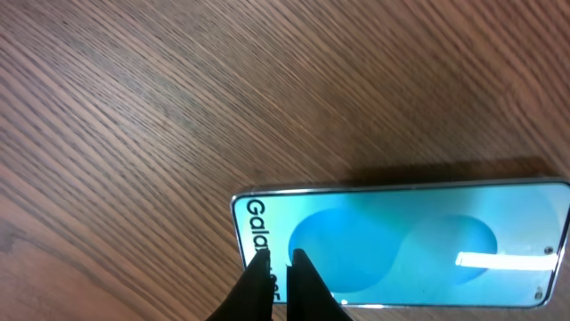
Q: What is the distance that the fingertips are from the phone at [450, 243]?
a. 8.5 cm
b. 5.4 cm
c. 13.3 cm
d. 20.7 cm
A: a. 8.5 cm
